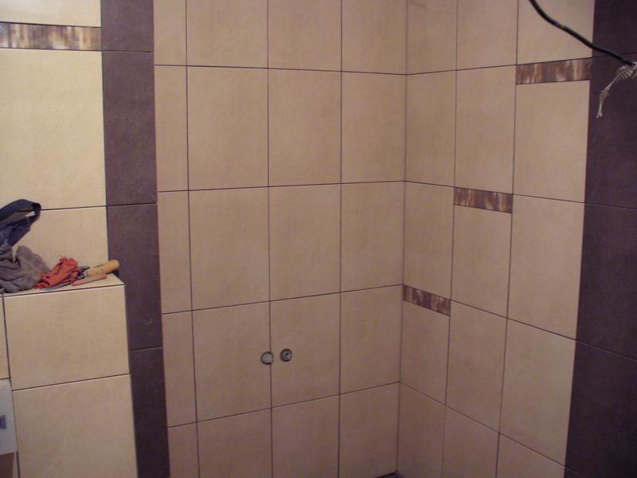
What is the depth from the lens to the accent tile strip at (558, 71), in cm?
174.9
